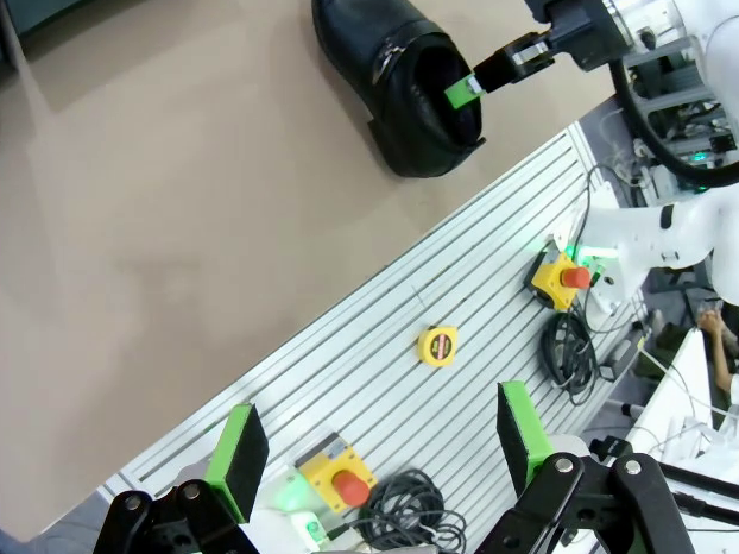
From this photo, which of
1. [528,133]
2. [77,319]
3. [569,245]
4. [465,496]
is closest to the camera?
[77,319]

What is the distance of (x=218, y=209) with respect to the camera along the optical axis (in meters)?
0.376

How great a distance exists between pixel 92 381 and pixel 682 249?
2.729ft

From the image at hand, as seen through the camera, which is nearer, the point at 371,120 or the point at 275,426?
the point at 371,120

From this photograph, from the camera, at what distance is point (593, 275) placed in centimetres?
74.9

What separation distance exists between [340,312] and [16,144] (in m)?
0.444

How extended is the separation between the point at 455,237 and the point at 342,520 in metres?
0.464

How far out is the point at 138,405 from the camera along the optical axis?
1.127 ft

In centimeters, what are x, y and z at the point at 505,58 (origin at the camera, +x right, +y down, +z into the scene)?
(10.8, -17.5, 30.5)

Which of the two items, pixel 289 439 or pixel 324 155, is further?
pixel 289 439

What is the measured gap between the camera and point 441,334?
2.052ft

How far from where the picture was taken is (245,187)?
0.386 meters

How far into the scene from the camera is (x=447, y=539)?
25.23 inches

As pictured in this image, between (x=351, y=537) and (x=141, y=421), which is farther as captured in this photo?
(x=351, y=537)

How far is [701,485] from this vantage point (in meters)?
0.562

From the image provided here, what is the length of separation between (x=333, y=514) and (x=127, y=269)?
0.446m

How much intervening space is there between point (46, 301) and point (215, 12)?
32.1cm

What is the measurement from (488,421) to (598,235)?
0.399 meters

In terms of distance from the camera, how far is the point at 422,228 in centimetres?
47.2

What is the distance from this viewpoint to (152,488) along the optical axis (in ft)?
1.536

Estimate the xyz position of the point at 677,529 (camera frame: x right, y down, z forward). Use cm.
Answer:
(6.5, 5.3, 6.2)

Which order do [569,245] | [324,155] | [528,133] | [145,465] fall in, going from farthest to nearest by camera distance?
[569,245]
[528,133]
[145,465]
[324,155]

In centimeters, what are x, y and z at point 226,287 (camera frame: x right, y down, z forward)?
(-13.1, 0.9, 38.1)
